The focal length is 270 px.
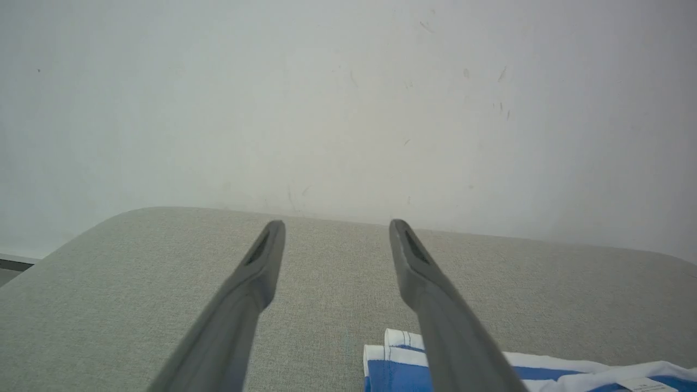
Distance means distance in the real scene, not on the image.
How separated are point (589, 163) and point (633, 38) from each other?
232 mm

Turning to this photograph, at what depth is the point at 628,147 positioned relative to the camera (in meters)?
0.516

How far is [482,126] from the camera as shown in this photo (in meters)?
0.517

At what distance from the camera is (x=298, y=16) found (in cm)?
45.9

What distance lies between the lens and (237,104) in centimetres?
52.9

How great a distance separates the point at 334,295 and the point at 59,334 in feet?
0.839

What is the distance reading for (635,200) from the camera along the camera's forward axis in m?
0.562

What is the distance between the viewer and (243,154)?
0.574 meters

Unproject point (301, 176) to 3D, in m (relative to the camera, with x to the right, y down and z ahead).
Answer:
(-0.097, -0.028, 0.587)

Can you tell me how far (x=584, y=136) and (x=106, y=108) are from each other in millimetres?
966

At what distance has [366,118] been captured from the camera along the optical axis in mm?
526

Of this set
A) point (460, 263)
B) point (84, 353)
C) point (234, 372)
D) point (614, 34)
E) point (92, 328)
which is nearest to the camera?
point (234, 372)

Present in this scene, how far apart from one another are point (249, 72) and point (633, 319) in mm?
665

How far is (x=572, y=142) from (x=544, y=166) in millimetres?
66

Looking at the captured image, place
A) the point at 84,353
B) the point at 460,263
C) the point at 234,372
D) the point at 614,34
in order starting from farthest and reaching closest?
the point at 614,34
the point at 460,263
the point at 84,353
the point at 234,372

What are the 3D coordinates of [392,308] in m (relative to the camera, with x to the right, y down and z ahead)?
(0.048, 0.123, 0.279)

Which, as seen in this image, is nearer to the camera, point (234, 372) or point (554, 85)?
point (234, 372)

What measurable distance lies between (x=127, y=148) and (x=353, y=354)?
2.104 ft

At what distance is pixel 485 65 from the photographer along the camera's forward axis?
47.2 cm

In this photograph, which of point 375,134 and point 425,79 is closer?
point 425,79

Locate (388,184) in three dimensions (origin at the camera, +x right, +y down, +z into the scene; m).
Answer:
(0.091, -0.011, 0.582)

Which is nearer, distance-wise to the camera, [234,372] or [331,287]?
[234,372]

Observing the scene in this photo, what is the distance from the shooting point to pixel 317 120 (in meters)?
0.533
